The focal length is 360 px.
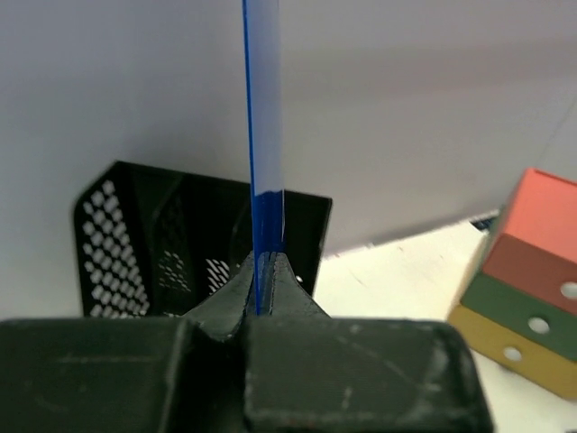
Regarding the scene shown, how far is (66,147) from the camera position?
1.271 ft

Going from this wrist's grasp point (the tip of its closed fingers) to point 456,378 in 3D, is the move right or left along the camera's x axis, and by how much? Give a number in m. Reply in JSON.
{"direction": "right", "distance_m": 0.021}

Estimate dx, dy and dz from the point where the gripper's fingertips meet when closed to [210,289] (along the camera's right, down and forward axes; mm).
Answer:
(-101, 87, 380)

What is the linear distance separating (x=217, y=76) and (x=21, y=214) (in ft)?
0.928

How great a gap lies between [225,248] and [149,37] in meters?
0.253

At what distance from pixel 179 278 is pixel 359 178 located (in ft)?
1.090

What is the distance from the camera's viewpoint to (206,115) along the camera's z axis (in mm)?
429

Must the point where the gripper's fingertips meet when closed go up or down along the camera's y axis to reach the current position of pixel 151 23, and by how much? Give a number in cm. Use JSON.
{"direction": "up", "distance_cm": 21.1}

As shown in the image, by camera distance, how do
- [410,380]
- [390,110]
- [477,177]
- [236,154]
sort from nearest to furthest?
[410,380], [236,154], [390,110], [477,177]

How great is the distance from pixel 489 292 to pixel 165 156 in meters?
0.472

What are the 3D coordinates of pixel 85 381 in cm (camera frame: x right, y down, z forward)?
(-1.7, 1.4, 3.1)

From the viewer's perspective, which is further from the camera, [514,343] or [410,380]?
[514,343]

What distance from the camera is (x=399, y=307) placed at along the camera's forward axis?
0.612 meters

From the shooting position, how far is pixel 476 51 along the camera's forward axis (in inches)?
20.80

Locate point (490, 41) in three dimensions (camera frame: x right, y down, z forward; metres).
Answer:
(0.315, -0.269, 0.527)

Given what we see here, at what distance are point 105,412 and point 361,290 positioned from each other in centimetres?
63.9

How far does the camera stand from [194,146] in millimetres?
448

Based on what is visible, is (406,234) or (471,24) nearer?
(471,24)

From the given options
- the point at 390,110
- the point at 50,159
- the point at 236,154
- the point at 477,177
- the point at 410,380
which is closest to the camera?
the point at 410,380

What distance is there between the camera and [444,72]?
530mm

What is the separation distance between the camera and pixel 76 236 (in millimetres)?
365

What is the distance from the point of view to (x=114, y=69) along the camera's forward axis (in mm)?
358

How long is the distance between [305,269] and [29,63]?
1.147 ft

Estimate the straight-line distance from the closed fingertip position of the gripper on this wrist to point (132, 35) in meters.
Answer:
0.314

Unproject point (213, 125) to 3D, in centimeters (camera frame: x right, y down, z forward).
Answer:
(-8.5, -11.7, 44.0)

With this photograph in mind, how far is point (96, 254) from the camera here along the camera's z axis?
40.2 centimetres

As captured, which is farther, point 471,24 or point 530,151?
point 530,151
